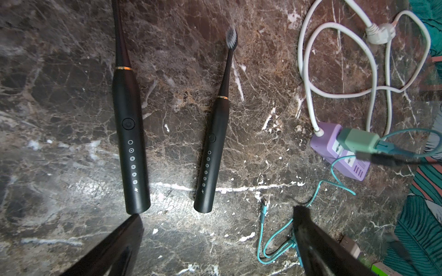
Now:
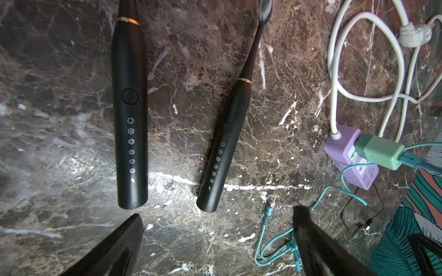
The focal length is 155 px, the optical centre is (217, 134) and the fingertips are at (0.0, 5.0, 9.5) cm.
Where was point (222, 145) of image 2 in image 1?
[209, 154]
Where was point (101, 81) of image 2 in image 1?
[106, 114]
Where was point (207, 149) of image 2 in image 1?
[198, 158]
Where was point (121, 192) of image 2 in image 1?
[128, 201]
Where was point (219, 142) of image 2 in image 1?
[207, 151]
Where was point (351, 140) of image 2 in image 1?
[332, 135]
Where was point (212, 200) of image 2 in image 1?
[207, 202]
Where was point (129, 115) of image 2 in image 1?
[129, 138]
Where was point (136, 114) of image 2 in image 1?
[134, 136]
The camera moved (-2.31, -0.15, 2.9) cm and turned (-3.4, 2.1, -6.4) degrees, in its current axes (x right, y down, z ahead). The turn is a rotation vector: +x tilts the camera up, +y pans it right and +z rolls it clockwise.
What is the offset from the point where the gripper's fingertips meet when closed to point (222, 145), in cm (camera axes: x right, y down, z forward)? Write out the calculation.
In image 1: (209, 154)
Lens distortion: small
Corrected for the turn = (209, 154) rotated by (3.4, -2.1, 6.4) degrees = (202, 143)
Parallax in x = 202 - 222 = -20 px
Pixels from centre = 202 - 217 = -15 px
Depth = (focal length * move right - pixels from centre * move ahead) / parallax = (155 * (-2.31) - (-15) * 2.9) / (-20) = (-358.05 - (-43.5)) / (-20) = -314.55 / (-20) = 15.7 cm
Right of the camera = (x - centre x) * depth / focal length = (222 - 217) * 15.7 / 155 = 0.5 cm
Down from the camera = (y - centre y) * depth / focal length = (145 - 134) * 15.7 / 155 = 1.1 cm
Offset = (right, down, depth) - fingertips = (0.5, 1.1, 15.7) - (0.0, 5.0, 9.5) = (0.5, -3.9, 6.2) cm
Would closing now pinch that exact spot? no
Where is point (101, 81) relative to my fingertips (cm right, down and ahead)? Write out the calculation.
In image 1: (106, 114)
Lens distortion: small, but non-square pixels can throw off triangulation
Depth by eye ≈ 12.1 cm
Right of the camera ≈ -9.0 cm
Down from the camera ≈ -3.9 cm
Offset = (right, down, depth) - fingertips = (-9.0, -3.9, 12.1) - (0.0, 5.0, 9.5) = (-9.0, -8.9, 2.6) cm
Would closing now pinch that exact spot? no
